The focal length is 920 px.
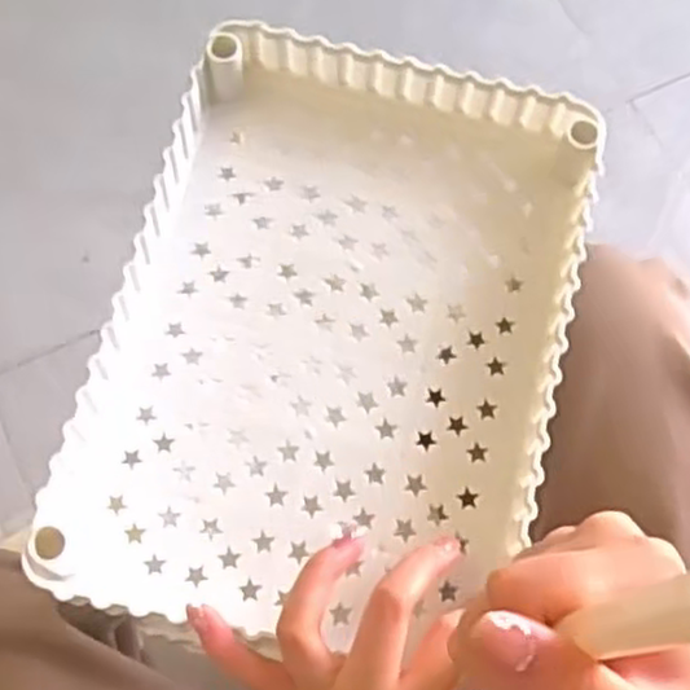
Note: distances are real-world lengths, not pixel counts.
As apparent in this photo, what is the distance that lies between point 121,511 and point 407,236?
0.619 ft

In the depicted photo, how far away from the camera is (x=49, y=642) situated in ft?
1.402

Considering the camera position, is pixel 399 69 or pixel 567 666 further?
pixel 399 69

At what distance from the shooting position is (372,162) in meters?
0.468

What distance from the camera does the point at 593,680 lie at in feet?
0.711

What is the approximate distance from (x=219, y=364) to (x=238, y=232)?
0.069 m

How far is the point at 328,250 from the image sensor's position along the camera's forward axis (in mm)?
452

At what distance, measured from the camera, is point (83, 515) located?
393 mm

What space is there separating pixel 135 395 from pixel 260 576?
3.97 inches

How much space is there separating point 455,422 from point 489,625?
217 mm

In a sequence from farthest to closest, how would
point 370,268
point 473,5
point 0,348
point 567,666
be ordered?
point 473,5, point 0,348, point 370,268, point 567,666

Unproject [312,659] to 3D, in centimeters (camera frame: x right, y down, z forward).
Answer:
(-1.2, 11.7, 33.7)

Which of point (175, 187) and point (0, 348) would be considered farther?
point (0, 348)

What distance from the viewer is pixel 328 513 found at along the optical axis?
406 mm

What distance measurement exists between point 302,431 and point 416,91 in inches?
7.36

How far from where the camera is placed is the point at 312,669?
0.337 m

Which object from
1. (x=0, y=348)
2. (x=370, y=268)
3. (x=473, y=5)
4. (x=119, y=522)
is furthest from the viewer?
(x=473, y=5)

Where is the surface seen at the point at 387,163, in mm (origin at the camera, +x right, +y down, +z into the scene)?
(21, -90, 467)

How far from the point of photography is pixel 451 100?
47.3cm

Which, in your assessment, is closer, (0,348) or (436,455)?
(436,455)

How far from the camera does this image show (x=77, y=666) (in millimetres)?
430

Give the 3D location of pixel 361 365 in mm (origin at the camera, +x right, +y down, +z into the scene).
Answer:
(8, 10, 433)

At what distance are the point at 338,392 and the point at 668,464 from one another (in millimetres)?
158
